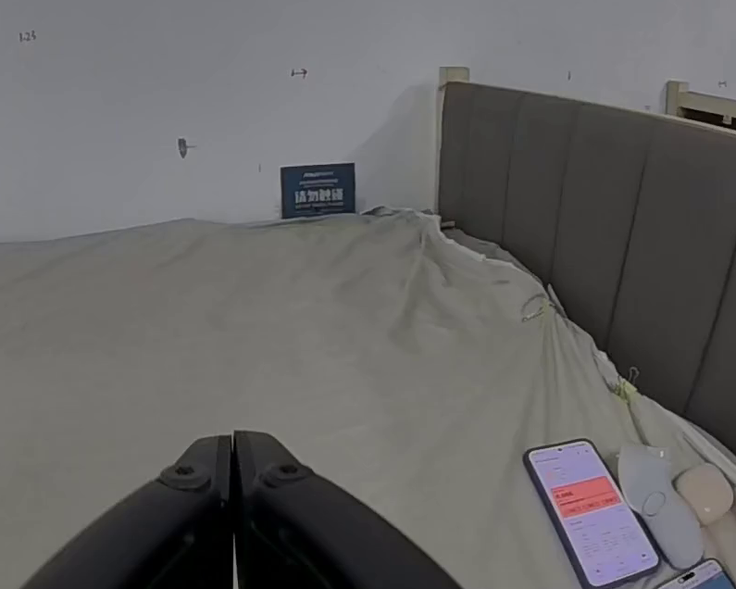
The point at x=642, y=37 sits 130.1 cm from the camera.
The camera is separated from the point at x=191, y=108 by 104.7 cm.
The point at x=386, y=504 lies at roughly 45.3 cm from the camera.
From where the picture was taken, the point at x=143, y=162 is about 106.4 cm away.
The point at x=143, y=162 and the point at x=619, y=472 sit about 106.1 cm from each other.
